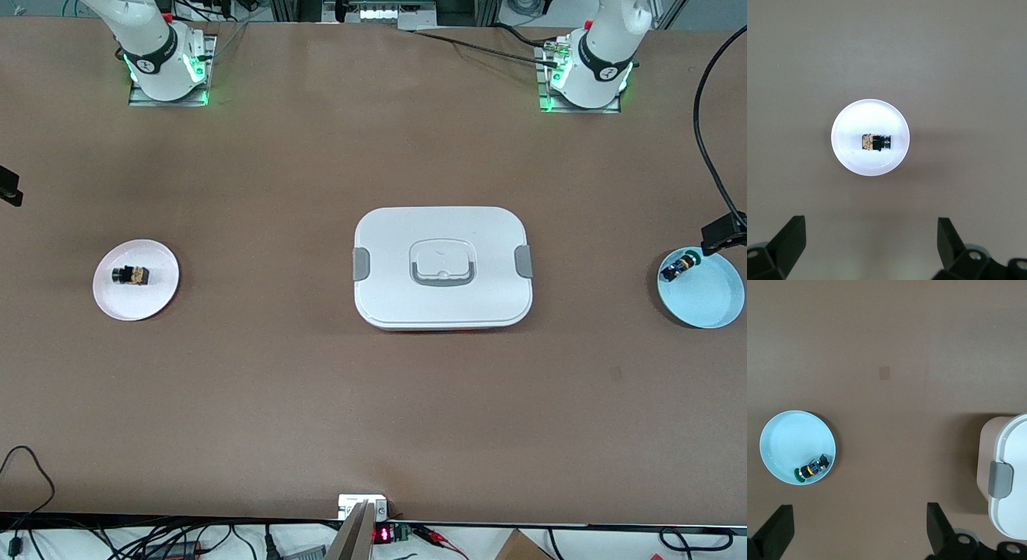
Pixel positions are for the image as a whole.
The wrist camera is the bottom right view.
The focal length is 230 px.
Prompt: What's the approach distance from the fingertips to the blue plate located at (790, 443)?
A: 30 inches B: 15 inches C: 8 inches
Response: B

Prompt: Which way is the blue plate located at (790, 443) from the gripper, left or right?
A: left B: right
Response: A

